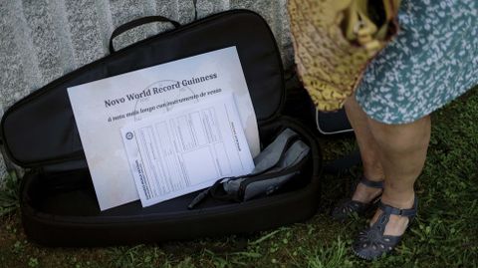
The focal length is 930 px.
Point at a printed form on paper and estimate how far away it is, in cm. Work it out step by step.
Pixel: (147, 103)
Endpoints: (84, 148), (239, 65)
Size in the image = sqrt((239 - 84)^2 + (148 - 65)^2) = 176 px
Real size ≈ 44.1 cm
Distance from the camera = focal length * real size / size in the image = 930 * 44.1 / 176 = 233.0 cm
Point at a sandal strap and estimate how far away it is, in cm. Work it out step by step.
Pixel: (399, 211)
Endpoints: (378, 206), (415, 209)
Size in the image = sqrt((415 - 378)^2 + (209 - 206)^2) = 37 px
Real size ≈ 8.8 cm
Distance from the camera = focal length * real size / size in the image = 930 * 8.8 / 37 = 221.2 cm
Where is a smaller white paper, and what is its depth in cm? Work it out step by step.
Pixel: (186, 149)
Endpoints: (130, 169), (243, 130)
Size in the image = sqrt((243 - 130)^2 + (169 - 130)^2) = 120 px
Real size ≈ 30.1 cm
Distance from the camera = focal length * real size / size in the image = 930 * 30.1 / 120 = 233.3 cm
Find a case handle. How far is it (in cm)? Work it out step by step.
Pixel: (137, 24)
Endpoints: (110, 37), (176, 21)
Size in the image = sqrt((176 - 110)^2 + (37 - 21)^2) = 68 px
Real size ≈ 17.0 cm
Distance from the camera = focal length * real size / size in the image = 930 * 17.0 / 68 = 232.5 cm
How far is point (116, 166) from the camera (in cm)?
231.3
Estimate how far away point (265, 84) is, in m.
2.436
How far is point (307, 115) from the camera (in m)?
2.581
